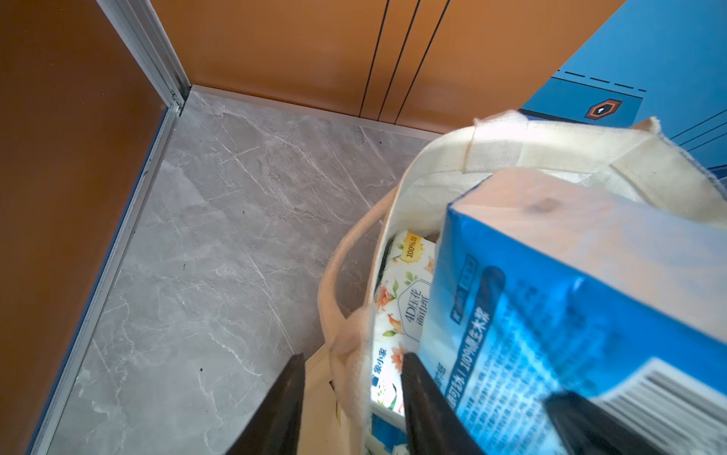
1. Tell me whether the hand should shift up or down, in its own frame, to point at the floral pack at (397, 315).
down
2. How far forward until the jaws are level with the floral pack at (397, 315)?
7.4 centimetres
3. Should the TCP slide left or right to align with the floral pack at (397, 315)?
right
